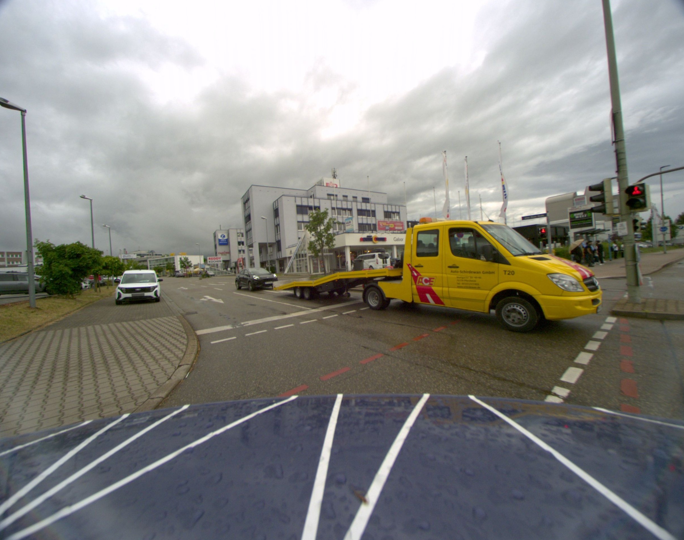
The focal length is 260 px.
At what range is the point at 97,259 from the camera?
44.9ft

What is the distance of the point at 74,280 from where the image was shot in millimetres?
13390

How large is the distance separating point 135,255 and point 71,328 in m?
54.8

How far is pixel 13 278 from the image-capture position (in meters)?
15.8

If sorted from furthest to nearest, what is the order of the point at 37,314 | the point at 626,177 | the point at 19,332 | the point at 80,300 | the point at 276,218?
the point at 276,218, the point at 80,300, the point at 37,314, the point at 19,332, the point at 626,177

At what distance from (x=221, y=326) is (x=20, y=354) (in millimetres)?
3848

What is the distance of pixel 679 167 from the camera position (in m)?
13.3

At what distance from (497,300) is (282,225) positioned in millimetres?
44267

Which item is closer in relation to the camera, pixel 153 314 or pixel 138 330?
pixel 138 330

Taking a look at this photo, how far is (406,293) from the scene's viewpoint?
6.54 meters

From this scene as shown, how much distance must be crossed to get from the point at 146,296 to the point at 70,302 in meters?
4.09

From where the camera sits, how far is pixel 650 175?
14.0m

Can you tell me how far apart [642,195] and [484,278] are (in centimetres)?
409

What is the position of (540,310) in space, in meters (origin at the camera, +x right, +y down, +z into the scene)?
(3.37, 0.69, 4.37)

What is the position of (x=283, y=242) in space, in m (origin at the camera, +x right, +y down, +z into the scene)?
(-10.59, -5.06, 46.49)

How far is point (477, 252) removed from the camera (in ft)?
16.5

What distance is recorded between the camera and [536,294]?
4.42 m

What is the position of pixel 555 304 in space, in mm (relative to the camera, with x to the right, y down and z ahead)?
(3566, 565, 4286)

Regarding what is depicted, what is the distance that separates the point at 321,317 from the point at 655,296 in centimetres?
959

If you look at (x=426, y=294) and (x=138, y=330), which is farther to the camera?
(x=138, y=330)

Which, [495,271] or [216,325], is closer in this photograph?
[495,271]

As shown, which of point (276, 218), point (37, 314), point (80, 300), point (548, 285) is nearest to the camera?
point (548, 285)

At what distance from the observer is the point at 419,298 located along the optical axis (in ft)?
20.4
